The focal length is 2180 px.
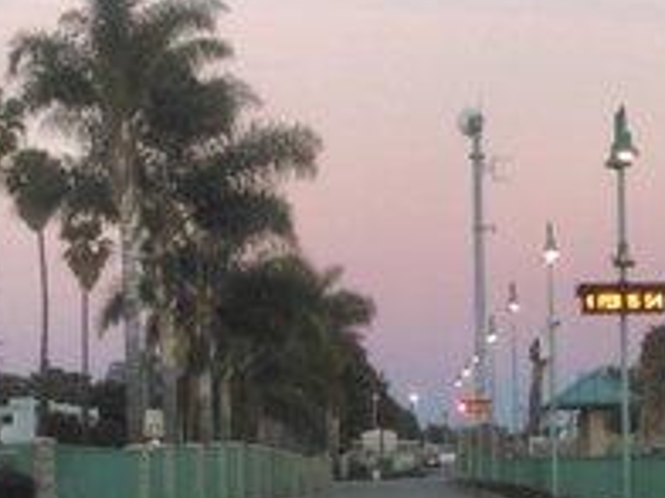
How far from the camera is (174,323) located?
57362mm

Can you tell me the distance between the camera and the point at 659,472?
32087 millimetres

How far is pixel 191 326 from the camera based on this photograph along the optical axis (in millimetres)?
59558

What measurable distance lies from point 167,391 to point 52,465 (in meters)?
29.0

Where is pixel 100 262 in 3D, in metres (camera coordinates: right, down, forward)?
(-7.05, 0.43, 67.91)

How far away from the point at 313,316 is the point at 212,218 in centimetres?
1911

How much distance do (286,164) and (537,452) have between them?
70.7 ft

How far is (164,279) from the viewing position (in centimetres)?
5412

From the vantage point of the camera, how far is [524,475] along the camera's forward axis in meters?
68.5

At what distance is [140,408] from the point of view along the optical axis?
162ft

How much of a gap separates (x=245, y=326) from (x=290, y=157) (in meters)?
7.99

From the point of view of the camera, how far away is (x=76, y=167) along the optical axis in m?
50.2

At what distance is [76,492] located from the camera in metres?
28.6

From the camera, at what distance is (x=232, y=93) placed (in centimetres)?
5159

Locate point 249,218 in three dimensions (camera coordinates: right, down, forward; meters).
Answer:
(-1.98, -0.73, 53.21)

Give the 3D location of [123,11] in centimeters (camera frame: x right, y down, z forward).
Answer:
(-465, -534, 5011)
